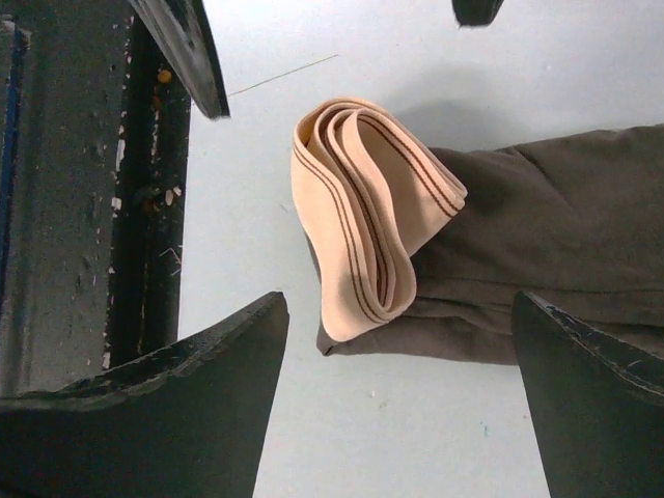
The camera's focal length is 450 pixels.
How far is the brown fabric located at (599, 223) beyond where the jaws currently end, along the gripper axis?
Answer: about 43 mm
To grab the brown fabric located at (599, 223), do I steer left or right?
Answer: right
